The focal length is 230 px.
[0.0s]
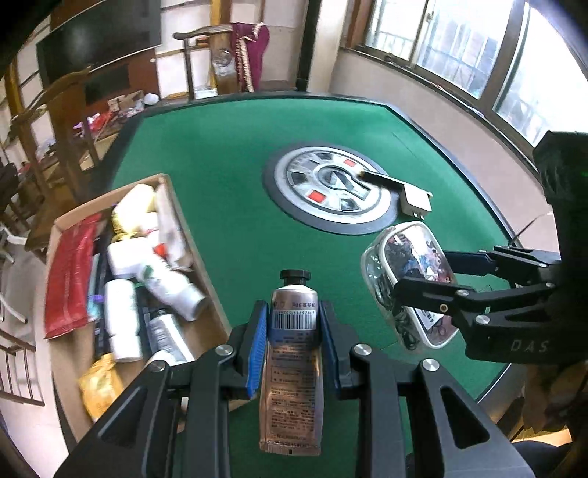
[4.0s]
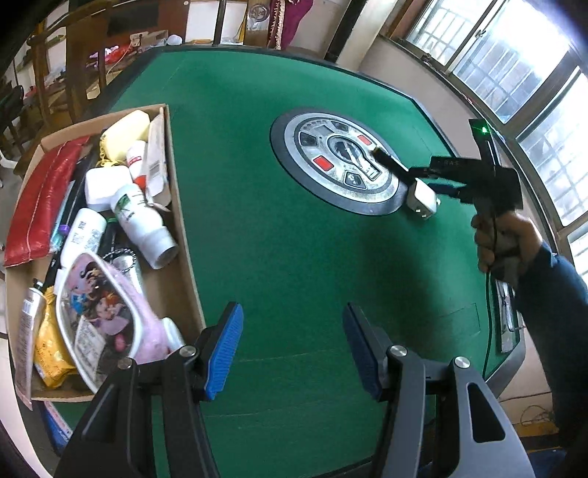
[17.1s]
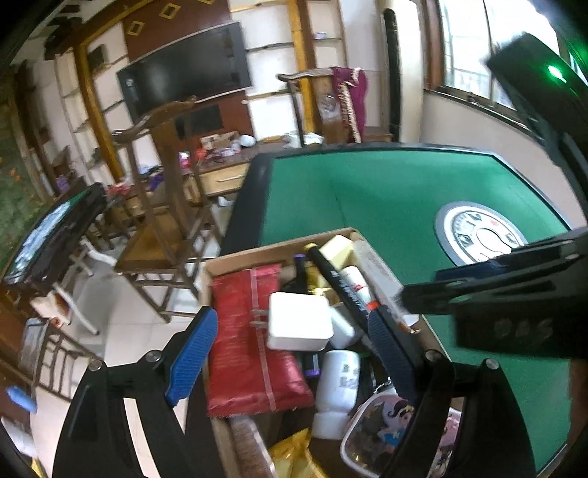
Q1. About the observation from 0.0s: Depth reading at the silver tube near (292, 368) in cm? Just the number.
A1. 10.1

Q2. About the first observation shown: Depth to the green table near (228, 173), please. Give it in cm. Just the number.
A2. 33.9

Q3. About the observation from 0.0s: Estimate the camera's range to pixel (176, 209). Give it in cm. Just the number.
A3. 23.5

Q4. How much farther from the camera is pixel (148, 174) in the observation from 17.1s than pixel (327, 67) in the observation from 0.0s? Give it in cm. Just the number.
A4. 46.5

